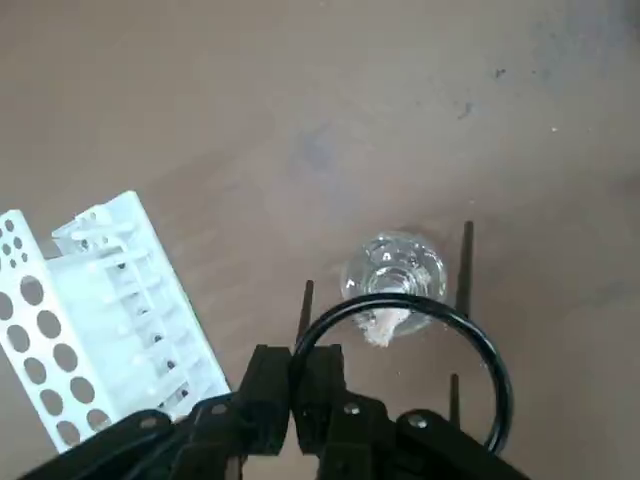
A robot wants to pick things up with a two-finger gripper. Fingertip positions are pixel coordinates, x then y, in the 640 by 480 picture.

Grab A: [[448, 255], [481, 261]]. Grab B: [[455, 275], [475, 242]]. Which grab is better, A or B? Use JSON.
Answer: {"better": "A", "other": "slips"}

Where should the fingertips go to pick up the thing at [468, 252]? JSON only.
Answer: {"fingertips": [[445, 255], [484, 263]]}

